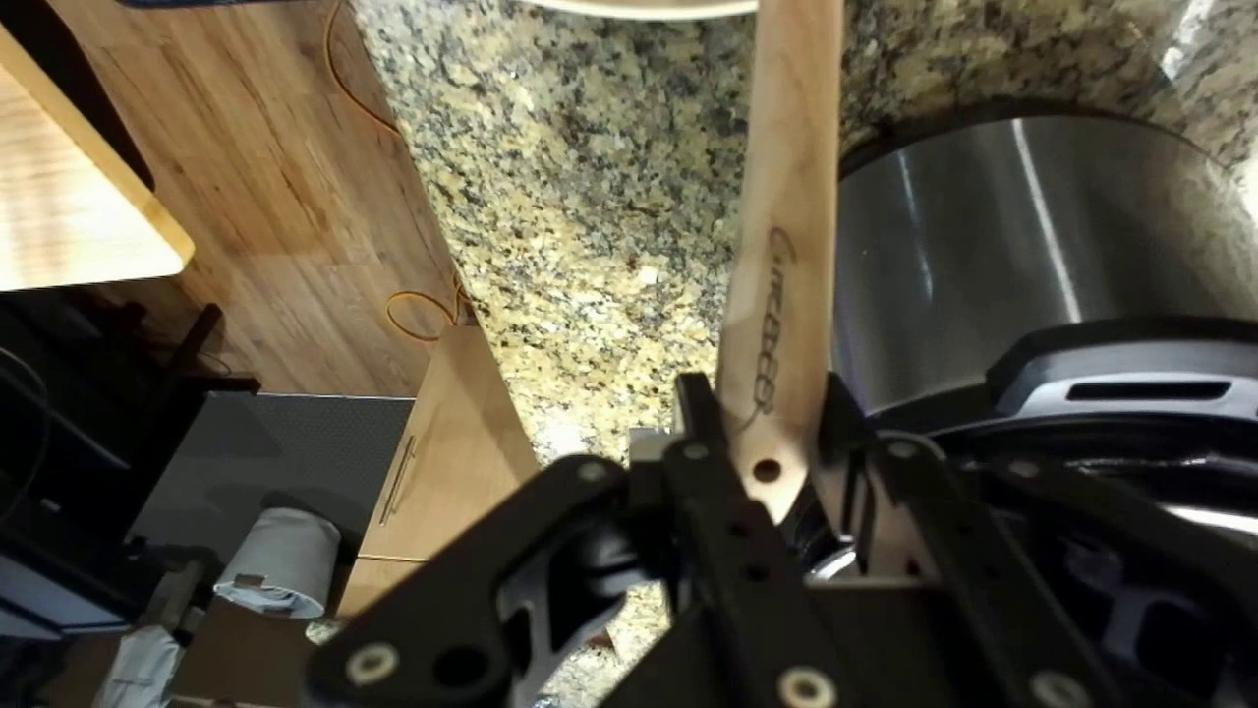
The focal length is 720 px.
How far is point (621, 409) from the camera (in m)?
0.605
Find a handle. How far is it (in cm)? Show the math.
Position in the image: (779, 308)
Opposite edges: (738, 254), (833, 263)
Apparent size = sqrt((833 - 738)^2 + (263 - 254)^2) = 95 px
True size: about 1.9 cm
Distance = focal length * true size / apparent size = 720 * 1.9 / 95 = 14.4 cm
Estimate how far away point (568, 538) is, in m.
0.105
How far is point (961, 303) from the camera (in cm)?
26.4
